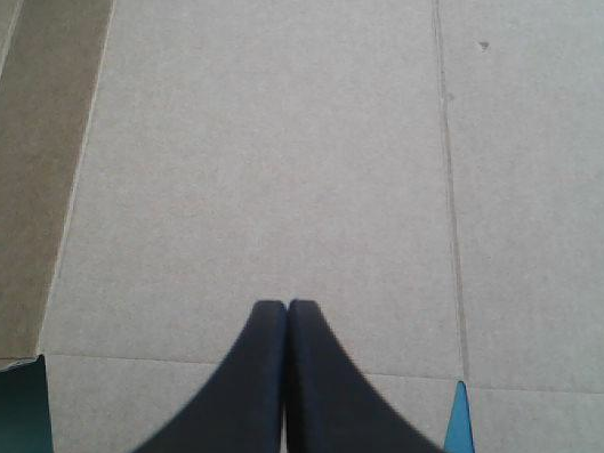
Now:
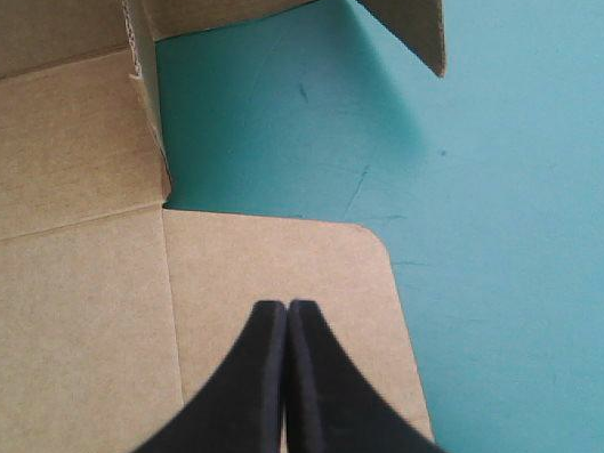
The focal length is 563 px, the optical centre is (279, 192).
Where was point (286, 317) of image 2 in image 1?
on the gripper
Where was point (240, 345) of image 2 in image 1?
on the gripper
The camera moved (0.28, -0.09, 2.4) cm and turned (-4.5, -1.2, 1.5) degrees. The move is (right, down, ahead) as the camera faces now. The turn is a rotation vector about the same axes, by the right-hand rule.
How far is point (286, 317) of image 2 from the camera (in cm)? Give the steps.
Match in image 1: it moves with the camera, so can't triangulate
Estimated depth ≈ 10.8 cm
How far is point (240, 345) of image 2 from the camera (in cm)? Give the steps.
Match in image 1: it moves with the camera, so can't triangulate
Estimated depth ≈ 9.7 cm
